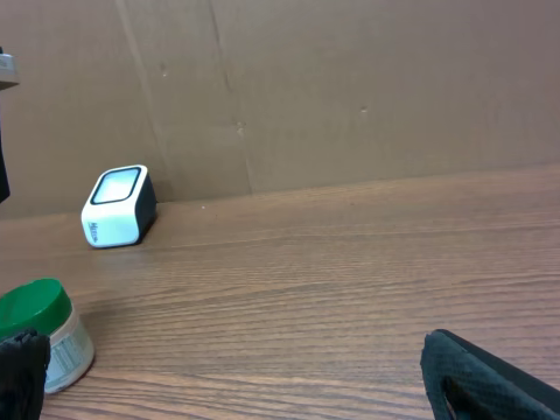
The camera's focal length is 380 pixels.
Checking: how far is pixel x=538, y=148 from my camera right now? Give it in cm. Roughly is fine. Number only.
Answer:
57
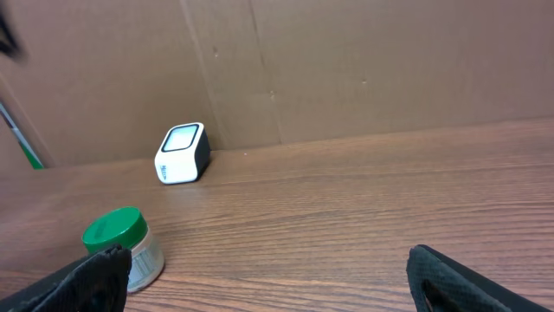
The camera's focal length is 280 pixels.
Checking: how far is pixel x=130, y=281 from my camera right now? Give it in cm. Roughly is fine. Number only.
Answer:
33
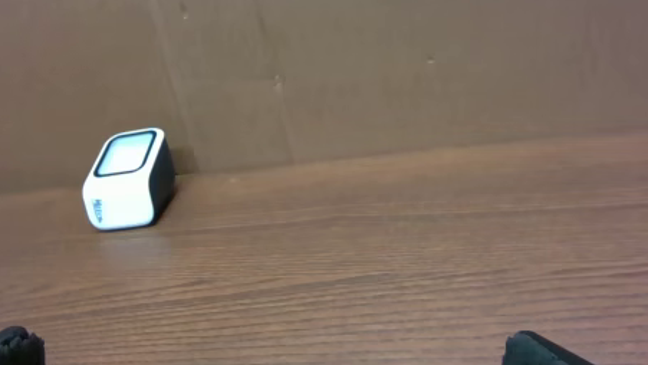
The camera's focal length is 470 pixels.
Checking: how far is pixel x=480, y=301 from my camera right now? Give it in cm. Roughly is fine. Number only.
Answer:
36
